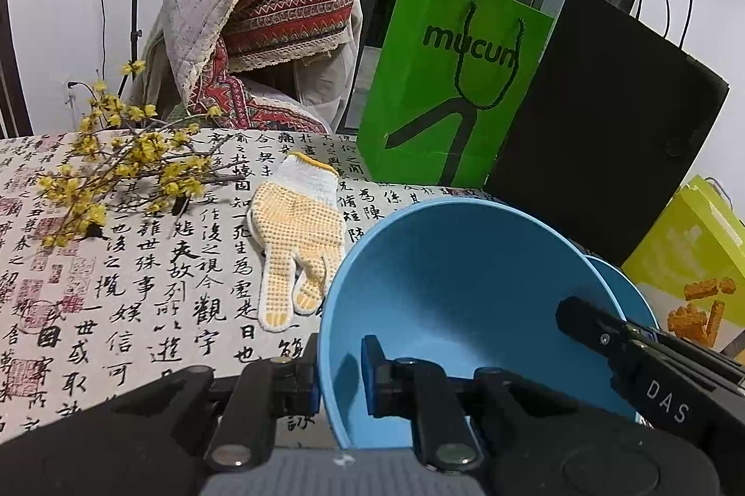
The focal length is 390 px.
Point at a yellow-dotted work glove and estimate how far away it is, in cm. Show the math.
Position in the image: (292, 219)
Edges: (261, 245), (343, 235)
Span in the image = √((343 - 261)² + (245 - 235)²) = 83 px
Physical span ≈ 8.4 cm
Depth = focal length · physical span / span in the image = 390 · 8.4 / 83 = 39.5 cm
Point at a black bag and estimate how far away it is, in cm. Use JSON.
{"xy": [618, 112], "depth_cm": 38.5}
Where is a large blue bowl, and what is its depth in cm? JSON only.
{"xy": [457, 283], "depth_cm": 20.4}
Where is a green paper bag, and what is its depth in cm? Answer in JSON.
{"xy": [464, 47], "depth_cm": 37.8}
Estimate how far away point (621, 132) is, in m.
0.396
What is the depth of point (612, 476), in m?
0.044
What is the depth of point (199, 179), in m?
0.378
